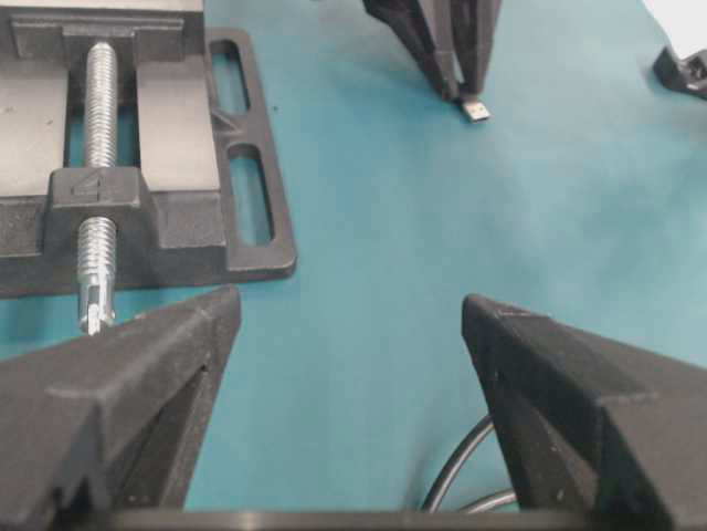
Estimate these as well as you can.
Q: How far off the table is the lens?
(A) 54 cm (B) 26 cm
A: (B)
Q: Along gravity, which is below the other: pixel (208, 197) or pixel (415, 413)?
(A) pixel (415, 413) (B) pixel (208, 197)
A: (A)
